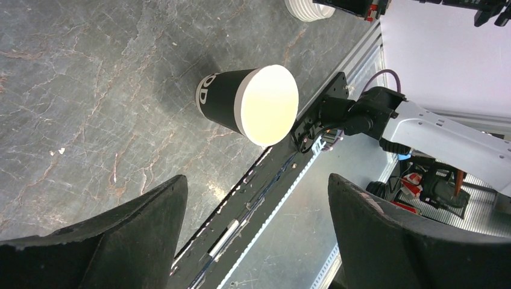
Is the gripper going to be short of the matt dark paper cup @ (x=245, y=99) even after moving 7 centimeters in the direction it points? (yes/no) yes
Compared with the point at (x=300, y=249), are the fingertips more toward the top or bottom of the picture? top
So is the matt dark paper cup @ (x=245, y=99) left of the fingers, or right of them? left
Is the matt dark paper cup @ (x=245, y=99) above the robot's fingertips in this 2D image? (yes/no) yes
